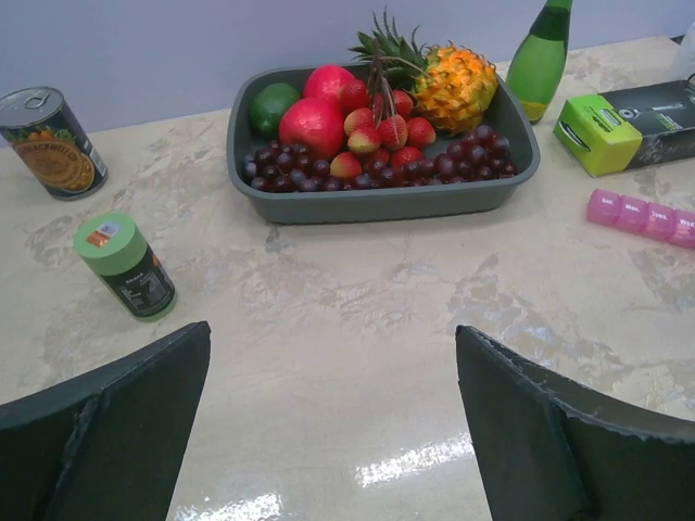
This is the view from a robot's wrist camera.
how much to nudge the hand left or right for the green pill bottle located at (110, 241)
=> It comes to 7.5 inches left.
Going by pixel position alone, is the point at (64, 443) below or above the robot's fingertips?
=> The point at (64, 443) appears below the robot's fingertips in the image.
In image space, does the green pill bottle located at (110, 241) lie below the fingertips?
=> No.
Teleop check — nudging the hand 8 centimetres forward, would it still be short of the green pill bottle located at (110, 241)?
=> Yes
